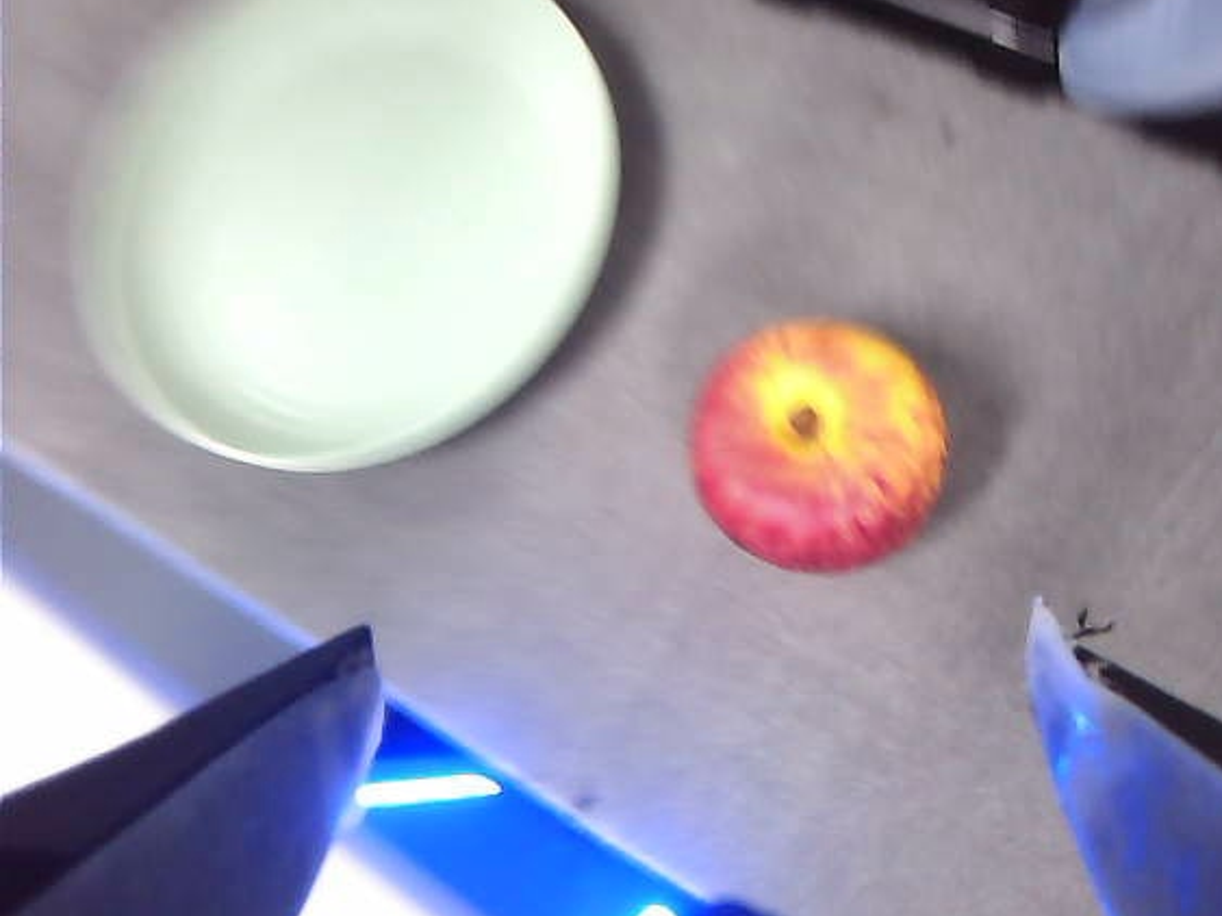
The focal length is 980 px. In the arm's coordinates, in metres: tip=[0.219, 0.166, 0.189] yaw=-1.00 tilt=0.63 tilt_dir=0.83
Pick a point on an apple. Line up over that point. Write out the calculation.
Apple: pixel (819, 443)
Spot straight below the gripper: (811, 682)
Gap right in the image ≈ 0.007 m
Gap up in the image ≈ 0.063 m
Image right, in the arm's axes = (cos(yaw), sin(yaw)) = (cos(-1.00), sin(-1.00)) = (0.540, -0.841)
Image up, in the arm's axes = (-sin(yaw), cos(yaw)) = (0.841, 0.540)
Move = gap right × image right + gap up × image up = 0.007 × (0.540, -0.841) + 0.063 × (0.841, 0.540) = (0.057, 0.028) m
New position = tip + move = (0.219, 0.166) + (0.057, 0.028) = (0.276, 0.194) m
Distance to move = √(0.057² + 0.028²) = 0.064 m
Already lined up (within 0.02 m)? 0.064 ≥ 0.02, so no
